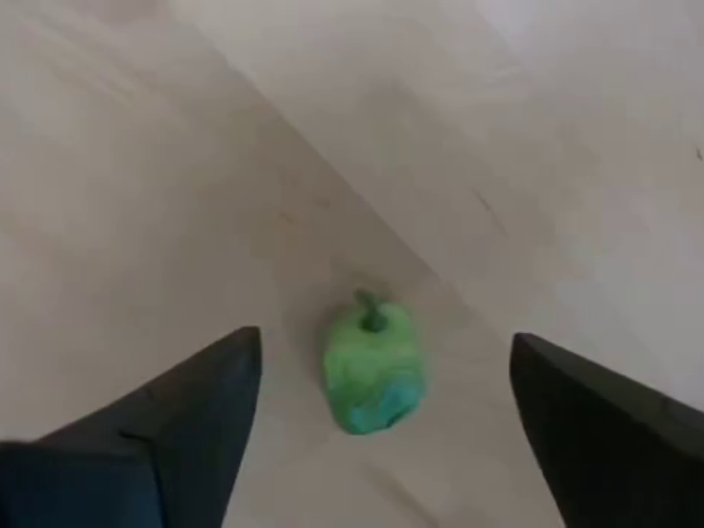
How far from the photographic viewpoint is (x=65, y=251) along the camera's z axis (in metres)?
0.130

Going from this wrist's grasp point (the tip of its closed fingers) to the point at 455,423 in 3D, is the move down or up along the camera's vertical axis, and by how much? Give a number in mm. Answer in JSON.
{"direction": "down", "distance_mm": 32}

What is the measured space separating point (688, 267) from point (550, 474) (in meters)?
0.077

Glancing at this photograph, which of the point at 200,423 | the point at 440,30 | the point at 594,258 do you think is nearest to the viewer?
the point at 200,423

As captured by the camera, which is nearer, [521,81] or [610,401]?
[610,401]

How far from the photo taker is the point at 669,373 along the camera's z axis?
0.470ft

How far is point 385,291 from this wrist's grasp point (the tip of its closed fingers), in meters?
0.027

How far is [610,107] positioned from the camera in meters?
0.112

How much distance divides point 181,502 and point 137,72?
0.094 metres

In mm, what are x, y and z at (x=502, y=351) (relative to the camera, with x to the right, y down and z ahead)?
(44, 26, 141)

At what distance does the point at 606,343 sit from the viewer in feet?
0.456

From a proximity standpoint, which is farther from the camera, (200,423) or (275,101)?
(275,101)

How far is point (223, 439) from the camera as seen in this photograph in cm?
8.1

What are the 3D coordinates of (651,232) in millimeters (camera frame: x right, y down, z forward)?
(78, -8, 125)

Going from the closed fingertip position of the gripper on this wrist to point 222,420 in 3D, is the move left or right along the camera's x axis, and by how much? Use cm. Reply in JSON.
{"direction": "left", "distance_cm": 3.1}

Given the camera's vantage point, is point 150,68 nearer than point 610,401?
No

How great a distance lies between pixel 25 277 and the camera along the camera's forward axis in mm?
133

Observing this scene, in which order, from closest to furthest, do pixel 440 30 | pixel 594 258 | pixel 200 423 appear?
pixel 200 423, pixel 440 30, pixel 594 258

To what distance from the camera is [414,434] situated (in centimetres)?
15.5

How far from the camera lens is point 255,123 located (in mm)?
115

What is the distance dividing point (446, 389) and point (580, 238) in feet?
0.193

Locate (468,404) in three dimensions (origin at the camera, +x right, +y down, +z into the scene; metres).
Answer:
(0.036, 0.044, 0.149)

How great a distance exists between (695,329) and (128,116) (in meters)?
0.164

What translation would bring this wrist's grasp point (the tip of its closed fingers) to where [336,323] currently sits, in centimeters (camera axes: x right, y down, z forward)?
(-1.3, -0.4, 1.7)

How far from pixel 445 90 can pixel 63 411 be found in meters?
0.152

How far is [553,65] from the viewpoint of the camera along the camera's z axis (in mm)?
109
